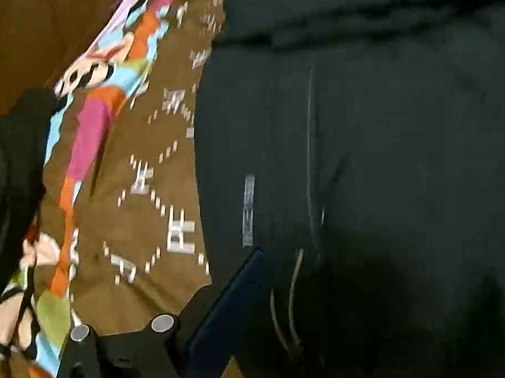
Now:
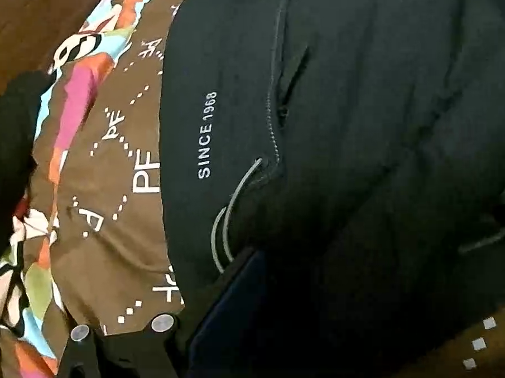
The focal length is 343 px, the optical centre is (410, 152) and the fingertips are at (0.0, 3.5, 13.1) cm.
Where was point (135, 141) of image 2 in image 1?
[167, 198]
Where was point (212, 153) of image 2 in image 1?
[256, 236]
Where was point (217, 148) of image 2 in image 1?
[260, 230]
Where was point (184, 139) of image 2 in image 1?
[226, 217]
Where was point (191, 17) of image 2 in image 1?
[217, 79]
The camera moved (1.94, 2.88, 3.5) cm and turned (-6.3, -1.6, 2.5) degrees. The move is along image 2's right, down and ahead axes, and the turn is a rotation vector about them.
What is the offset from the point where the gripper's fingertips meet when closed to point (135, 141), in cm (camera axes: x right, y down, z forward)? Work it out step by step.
Same point in image 1: (167, 198)
Lens distortion: too large to triangulate
Depth by eye ≈ 19.8 cm
Right of the camera ≈ -20.9 cm
Down from the camera ≈ -0.8 cm
From the fingertips = (right, down, depth) - fingertips = (-20.9, -0.8, 19.8) - (0.0, 3.5, 13.1) = (-20.9, -4.3, 6.7) cm
Would closing now pinch that exact spot? no
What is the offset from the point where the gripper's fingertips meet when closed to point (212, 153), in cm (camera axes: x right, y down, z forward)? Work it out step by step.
Same point in image 1: (256, 236)
Lens distortion: too large to triangulate
Depth by eye ≈ 14.8 cm
Right of the camera ≈ -9.7 cm
Down from the camera ≈ 0.1 cm
From the fingertips = (right, down, depth) - fingertips = (-9.7, 0.1, 14.8) - (0.0, 3.5, 13.1) = (-9.7, -3.4, 1.7) cm
Would closing now pinch that exact spot? no
